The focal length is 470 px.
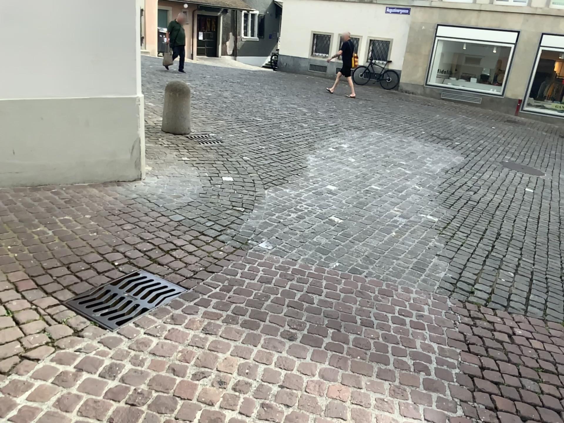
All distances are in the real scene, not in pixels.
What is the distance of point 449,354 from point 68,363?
1.86 m

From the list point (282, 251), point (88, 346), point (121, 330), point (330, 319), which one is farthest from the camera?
point (282, 251)

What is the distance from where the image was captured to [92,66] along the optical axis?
12.3 feet

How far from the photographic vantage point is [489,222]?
4.93m

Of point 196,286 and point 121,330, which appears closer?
point 121,330

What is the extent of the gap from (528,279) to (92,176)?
3.69 meters

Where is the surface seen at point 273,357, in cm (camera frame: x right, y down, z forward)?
(-2, 69, 220)

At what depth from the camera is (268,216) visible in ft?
13.3

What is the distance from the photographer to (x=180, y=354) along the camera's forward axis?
7.02 feet

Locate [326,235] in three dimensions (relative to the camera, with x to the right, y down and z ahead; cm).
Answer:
(40, 20, 383)

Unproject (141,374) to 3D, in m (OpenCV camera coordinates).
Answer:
(-0.58, 0.69, 1.98)

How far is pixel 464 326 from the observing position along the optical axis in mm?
2781

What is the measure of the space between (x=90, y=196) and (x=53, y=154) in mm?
451

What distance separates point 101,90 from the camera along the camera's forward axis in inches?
152

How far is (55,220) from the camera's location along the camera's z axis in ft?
10.7

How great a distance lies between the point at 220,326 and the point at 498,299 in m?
2.00

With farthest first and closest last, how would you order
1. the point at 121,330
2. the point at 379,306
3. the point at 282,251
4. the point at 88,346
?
the point at 282,251 → the point at 379,306 → the point at 121,330 → the point at 88,346

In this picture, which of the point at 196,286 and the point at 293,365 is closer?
the point at 293,365

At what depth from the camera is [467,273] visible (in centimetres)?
357

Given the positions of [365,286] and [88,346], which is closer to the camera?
[88,346]

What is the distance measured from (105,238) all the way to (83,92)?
53.3 inches

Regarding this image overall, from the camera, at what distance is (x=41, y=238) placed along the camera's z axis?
2994 millimetres

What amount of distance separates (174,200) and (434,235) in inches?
92.3
